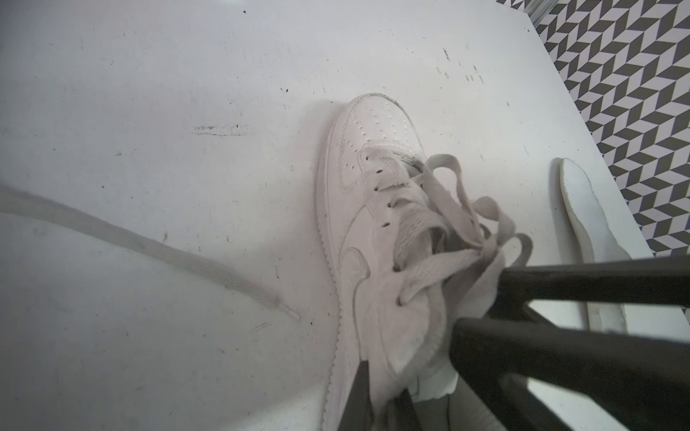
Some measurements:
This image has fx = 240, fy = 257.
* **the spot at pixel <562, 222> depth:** 0.334 m
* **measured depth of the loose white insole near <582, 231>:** 0.314 m
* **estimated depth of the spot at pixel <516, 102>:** 0.396 m
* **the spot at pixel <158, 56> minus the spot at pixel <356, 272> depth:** 0.072 m
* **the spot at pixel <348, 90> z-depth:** 0.256 m
